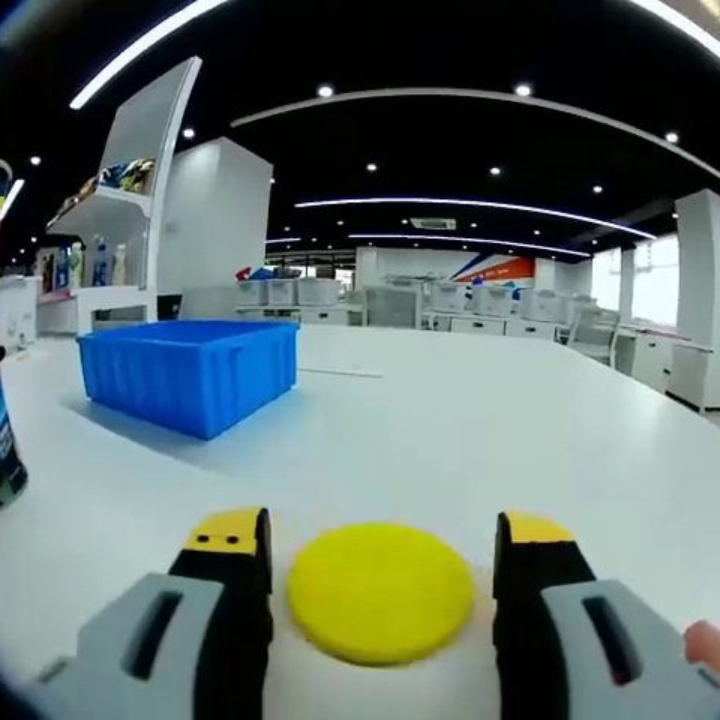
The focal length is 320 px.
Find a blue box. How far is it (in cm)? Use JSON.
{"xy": [189, 375], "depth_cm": 20.0}
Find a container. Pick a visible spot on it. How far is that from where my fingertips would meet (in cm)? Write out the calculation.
Where the fingertips would meet: pixel (407, 489), depth ≈ 12.8 cm
Container: pixel (315, 291), depth ≈ 260.1 cm
Forward = object depth − fingertip depth = 260.1 − 12.8 = 247.3 cm
Right of the fingertips ≈ -56.7 cm
Down from the fingertips ≈ -64.0 cm
Distance = √(forward² + right² + down²) = √(247.3² + (-56.7)² + (-64.0)²) = 261.7 cm
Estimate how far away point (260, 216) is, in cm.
332.2
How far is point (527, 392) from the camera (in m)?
0.375
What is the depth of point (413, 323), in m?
2.349
